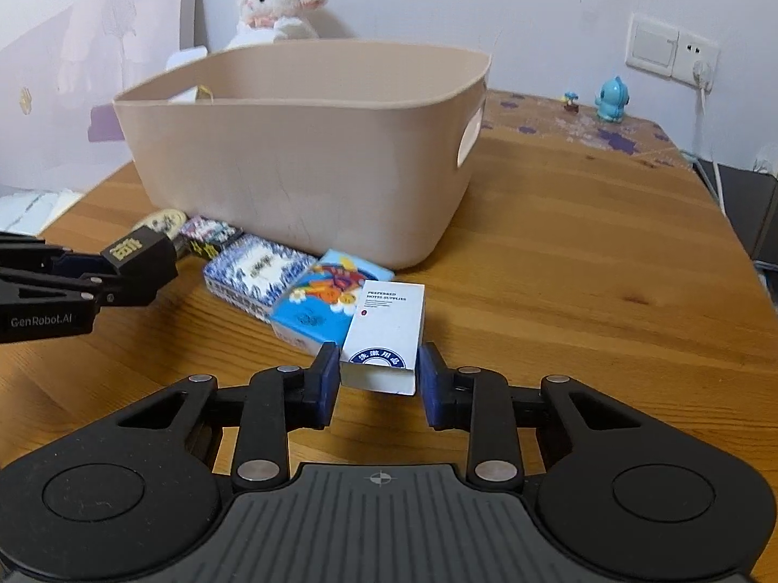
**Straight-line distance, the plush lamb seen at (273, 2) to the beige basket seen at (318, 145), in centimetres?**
48.8 cm

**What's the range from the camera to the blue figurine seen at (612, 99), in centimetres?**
51.2 cm

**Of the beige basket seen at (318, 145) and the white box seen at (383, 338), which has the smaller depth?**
The white box

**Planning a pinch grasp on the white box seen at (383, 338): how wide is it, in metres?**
0.029 m

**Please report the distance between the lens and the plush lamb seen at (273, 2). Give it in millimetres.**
525 mm

